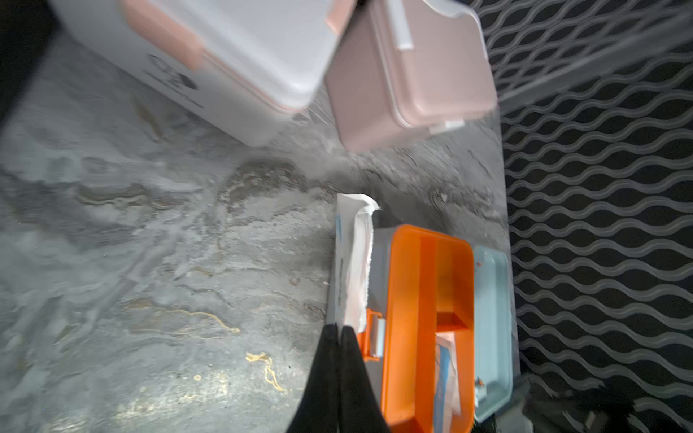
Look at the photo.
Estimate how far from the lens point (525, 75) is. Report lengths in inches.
It's roughly 26.2 inches from the lens.
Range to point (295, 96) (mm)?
198 millimeters.
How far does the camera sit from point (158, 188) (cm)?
Close to 25.6 centimeters.
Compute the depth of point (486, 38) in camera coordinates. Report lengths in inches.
22.1 inches, roughly.
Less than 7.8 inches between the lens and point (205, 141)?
nope
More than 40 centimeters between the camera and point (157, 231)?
nope
